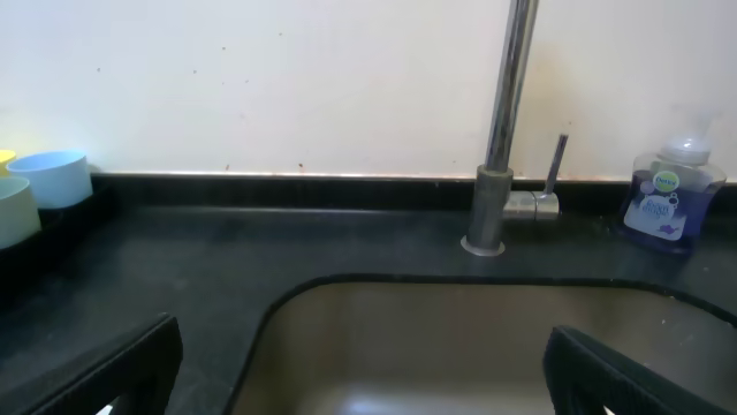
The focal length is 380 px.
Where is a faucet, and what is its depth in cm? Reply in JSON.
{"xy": [500, 203], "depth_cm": 40.7}
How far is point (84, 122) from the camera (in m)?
0.50
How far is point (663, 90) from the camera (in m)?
0.47
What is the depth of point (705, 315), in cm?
36.0
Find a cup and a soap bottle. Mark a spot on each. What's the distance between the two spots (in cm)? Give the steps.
Cup: at (54, 171), depth ≈ 43.4 cm
Soap bottle: at (676, 180), depth ≈ 41.9 cm
Difference across the image ≈ 70.9 cm
Depth difference = 43.4 − 41.9 = 1.5 cm
Total distance = √(difference across the image² + depth difference²) = √(70.9² + 1.5²) = 70.9 cm
